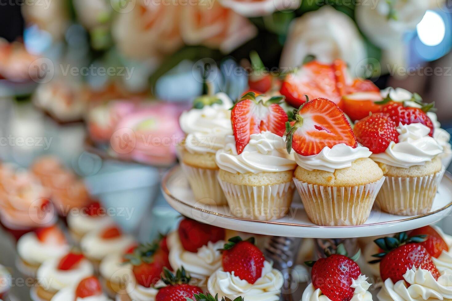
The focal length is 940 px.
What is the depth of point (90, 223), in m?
1.037
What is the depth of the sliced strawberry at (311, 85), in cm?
81.0
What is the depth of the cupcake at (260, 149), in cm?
76.7
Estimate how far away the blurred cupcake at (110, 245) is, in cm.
97.1
